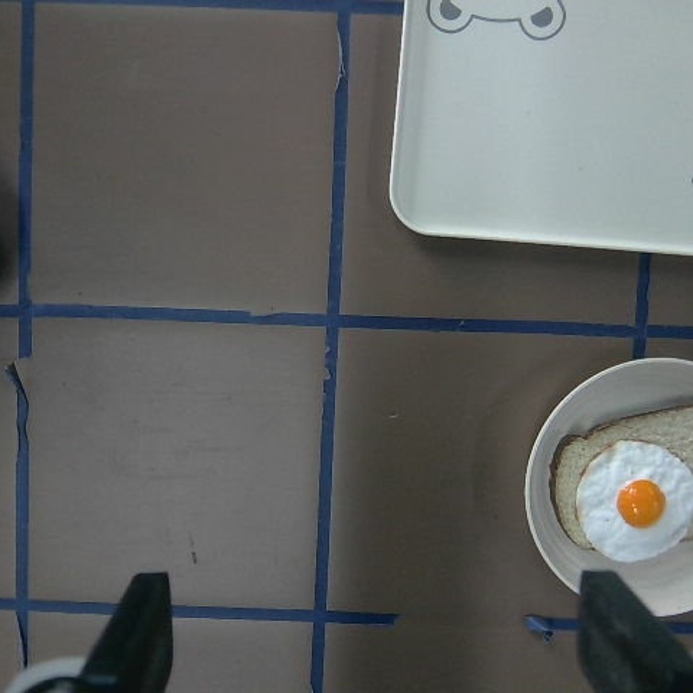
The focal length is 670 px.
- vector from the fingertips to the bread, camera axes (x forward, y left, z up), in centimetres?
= (34.7, -27.1, -0.6)
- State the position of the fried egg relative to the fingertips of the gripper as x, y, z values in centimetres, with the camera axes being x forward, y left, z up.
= (33.7, -22.4, -4.8)
